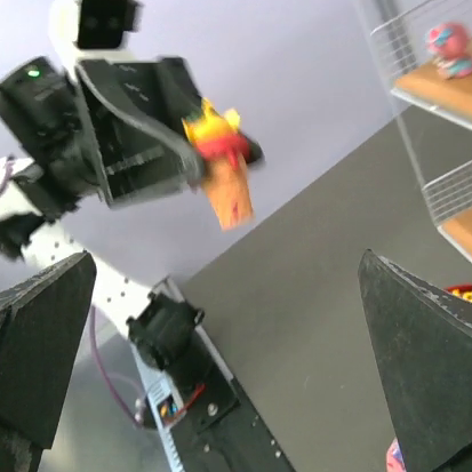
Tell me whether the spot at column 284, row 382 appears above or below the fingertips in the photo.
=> below
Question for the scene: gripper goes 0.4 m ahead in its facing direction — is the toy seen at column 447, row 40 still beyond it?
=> no
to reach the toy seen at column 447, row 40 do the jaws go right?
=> yes
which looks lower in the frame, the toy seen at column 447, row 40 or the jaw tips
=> the jaw tips
